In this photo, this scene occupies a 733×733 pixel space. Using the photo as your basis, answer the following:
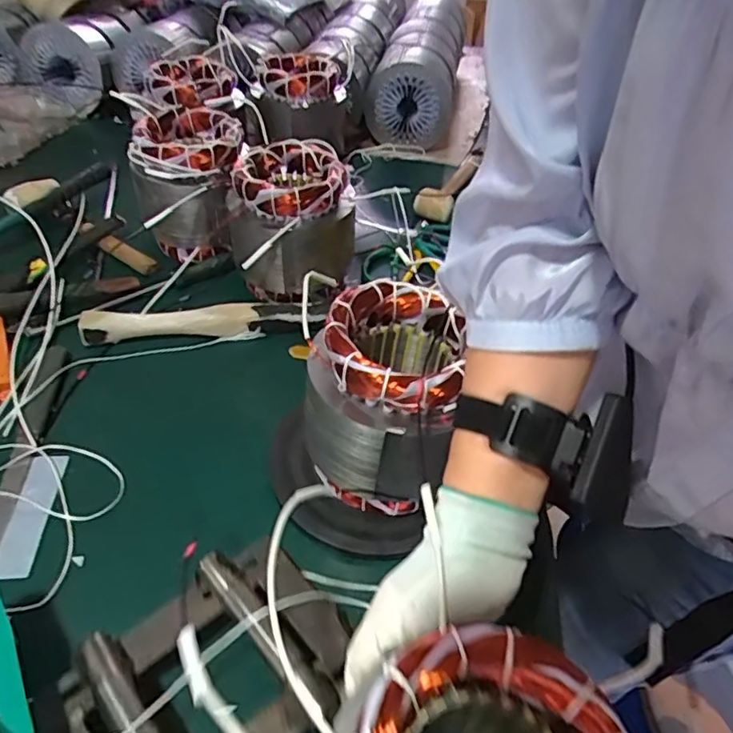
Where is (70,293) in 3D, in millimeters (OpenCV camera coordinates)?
(-359, -89, 702)

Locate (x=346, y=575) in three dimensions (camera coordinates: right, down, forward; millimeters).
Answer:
(-17, 176, 488)

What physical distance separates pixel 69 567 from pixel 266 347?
1.030 ft

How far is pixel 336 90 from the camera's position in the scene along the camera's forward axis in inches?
36.66

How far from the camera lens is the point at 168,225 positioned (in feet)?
2.448

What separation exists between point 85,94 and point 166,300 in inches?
25.69

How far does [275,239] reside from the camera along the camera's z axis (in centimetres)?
65.0

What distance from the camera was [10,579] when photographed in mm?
461

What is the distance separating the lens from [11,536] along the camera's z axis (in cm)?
48.7

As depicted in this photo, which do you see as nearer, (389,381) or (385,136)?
(389,381)

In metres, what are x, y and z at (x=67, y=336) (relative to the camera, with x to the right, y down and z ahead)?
(-0.346, -0.035, 0.671)

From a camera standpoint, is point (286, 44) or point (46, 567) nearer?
point (46, 567)

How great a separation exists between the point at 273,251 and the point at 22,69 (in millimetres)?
850

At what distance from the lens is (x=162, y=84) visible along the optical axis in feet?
2.882

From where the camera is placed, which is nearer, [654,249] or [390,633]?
[654,249]

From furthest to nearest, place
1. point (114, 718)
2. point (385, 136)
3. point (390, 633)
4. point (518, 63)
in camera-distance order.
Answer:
point (385, 136) → point (114, 718) → point (390, 633) → point (518, 63)

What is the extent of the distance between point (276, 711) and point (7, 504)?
0.986 ft

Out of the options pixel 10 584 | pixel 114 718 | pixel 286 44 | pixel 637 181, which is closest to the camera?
pixel 637 181

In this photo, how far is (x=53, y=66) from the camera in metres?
1.092

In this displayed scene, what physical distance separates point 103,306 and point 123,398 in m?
0.159

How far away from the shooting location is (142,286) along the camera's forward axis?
0.741 m

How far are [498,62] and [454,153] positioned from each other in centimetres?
92.1

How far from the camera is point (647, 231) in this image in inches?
8.93
